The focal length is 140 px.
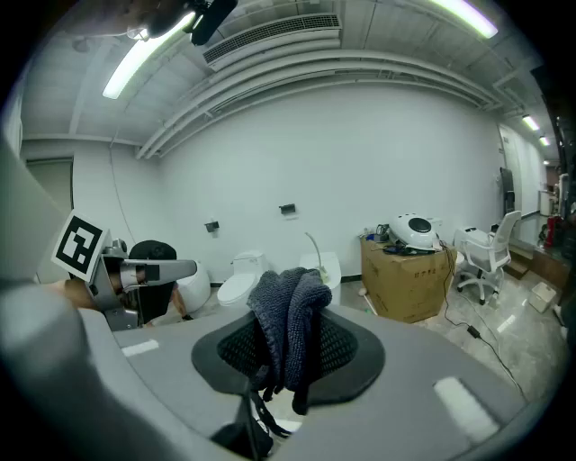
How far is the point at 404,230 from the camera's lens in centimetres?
87.1

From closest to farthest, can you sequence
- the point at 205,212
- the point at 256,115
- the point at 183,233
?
1. the point at 256,115
2. the point at 205,212
3. the point at 183,233

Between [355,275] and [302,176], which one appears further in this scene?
[355,275]

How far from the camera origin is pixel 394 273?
2.587ft

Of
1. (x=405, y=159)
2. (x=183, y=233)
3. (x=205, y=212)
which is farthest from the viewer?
(x=183, y=233)

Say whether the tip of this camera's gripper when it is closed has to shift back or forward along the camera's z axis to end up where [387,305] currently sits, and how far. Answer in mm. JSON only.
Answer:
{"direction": "forward", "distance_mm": 788}

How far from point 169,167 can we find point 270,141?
1965 millimetres

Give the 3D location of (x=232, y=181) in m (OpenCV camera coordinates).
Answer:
(-0.749, -0.729, 1.694)

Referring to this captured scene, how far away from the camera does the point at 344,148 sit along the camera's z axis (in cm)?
132.7

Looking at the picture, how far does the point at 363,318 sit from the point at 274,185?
168.2 centimetres

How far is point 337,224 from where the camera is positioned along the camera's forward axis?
1577 millimetres

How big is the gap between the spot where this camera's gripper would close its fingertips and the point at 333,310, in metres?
0.044

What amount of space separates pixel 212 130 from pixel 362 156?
2.067m

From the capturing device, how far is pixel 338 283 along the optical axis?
3.227 ft

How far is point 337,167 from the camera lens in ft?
4.582

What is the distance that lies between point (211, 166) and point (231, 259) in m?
1.444

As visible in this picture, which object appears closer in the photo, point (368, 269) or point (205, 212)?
point (368, 269)

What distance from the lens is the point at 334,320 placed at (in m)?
0.072

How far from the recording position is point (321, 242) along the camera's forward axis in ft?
5.503

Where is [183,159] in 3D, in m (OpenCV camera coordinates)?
(-1.743, -1.256, 1.757)

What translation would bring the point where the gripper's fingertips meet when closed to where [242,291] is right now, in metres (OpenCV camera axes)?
(-0.418, 0.472, 1.078)

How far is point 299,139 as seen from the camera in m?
1.403

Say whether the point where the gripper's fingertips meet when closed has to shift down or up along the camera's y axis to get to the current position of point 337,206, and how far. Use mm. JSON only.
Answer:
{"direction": "up", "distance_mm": 388}

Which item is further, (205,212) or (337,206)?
(205,212)

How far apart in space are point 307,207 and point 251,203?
0.727 m

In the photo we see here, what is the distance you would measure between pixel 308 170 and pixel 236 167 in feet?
3.120

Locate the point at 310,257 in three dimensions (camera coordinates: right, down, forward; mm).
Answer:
(265, 253, 1544)
